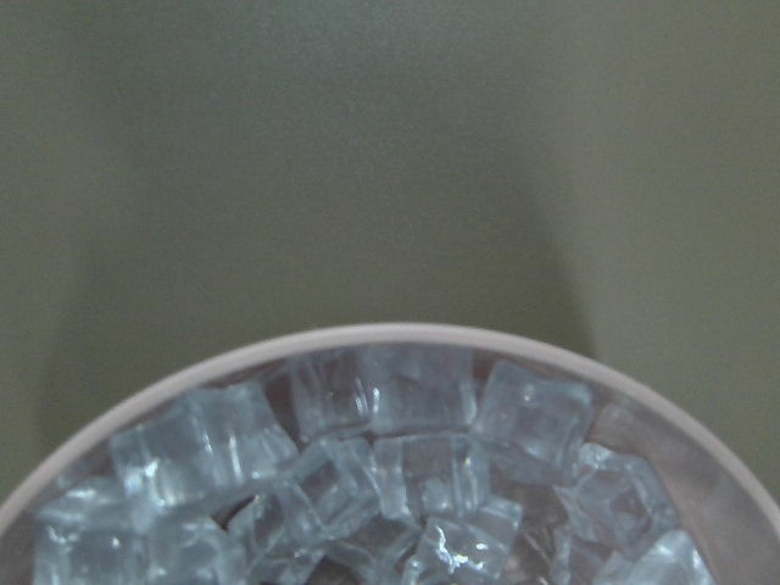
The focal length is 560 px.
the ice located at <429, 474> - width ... 3.3 cm
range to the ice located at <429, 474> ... 16.6 cm
